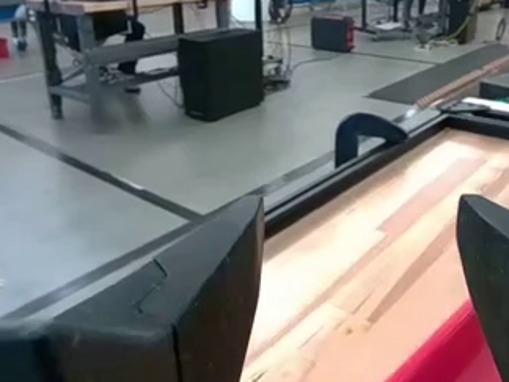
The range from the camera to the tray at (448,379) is 312 mm.
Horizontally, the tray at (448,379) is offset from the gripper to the right.
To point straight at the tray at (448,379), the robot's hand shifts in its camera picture down.
